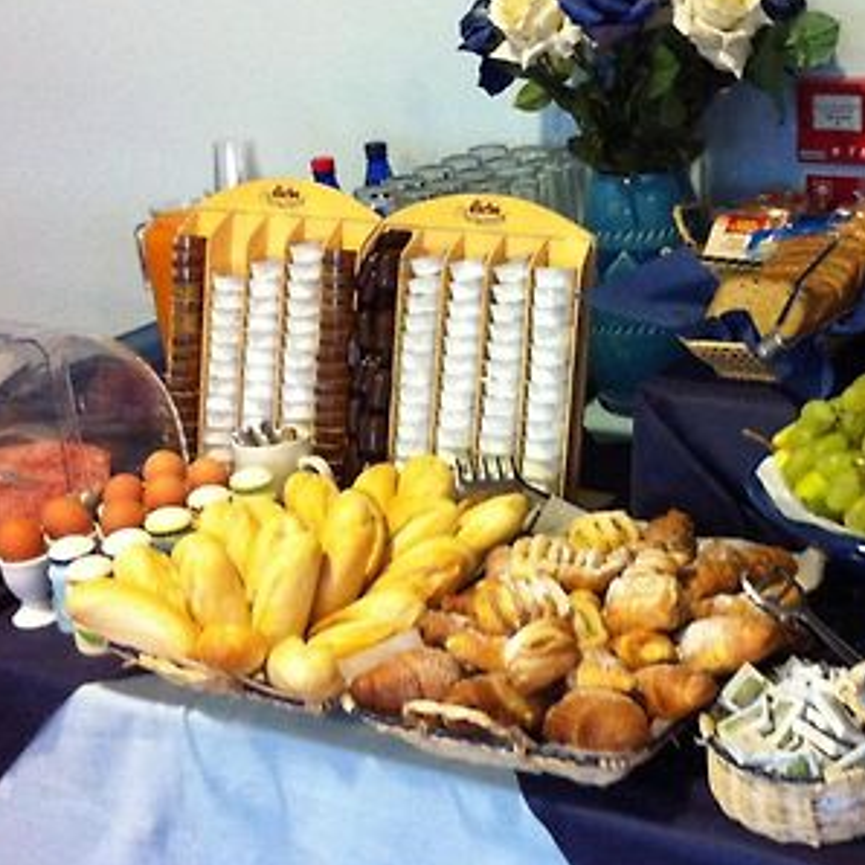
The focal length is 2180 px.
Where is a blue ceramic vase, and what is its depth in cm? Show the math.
Location: (619, 253)
Endpoints: (619, 413), (637, 175)
Span in pixels = sqrt((637 - 619)^2 + (413 - 175)^2) = 239 px
True span: about 24.4 cm
Depth = focal length * true span / span in pixels = 2180 * 24.4 / 239 = 222.6 cm
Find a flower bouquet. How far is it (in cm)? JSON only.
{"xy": [645, 21], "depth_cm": 210.4}
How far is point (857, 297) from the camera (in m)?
1.98
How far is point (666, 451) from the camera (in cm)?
197.3
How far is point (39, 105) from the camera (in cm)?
286.9
